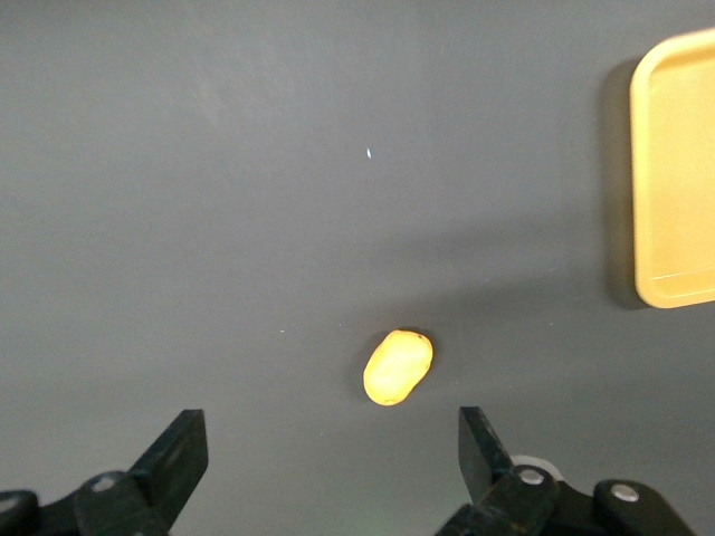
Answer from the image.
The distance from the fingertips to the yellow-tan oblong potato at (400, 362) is 12.1 in.
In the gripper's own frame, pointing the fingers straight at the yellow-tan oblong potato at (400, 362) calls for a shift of 2.1 in right and 2.4 in down.
